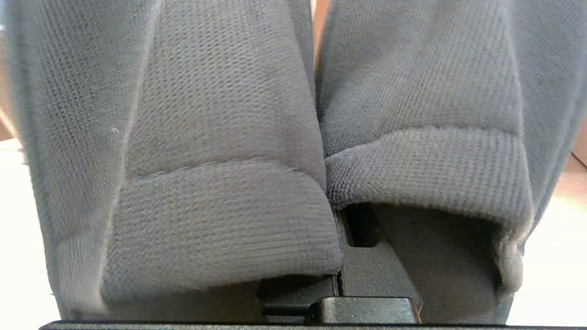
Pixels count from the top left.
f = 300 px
Estimate the distance between the camera and the spot at pixel (x=534, y=285). [cm]
around 80.8 cm
Can you tell how far the spot at pixel (x=569, y=186) is from the camera, in cm?
around 105.5 cm
Report the depth value at the spot at pixel (x=525, y=300). [cm]
around 77.0 cm
Can you measure the spot at pixel (x=525, y=300) to the spot at pixel (x=569, y=186), in cm?
around 55.5 cm
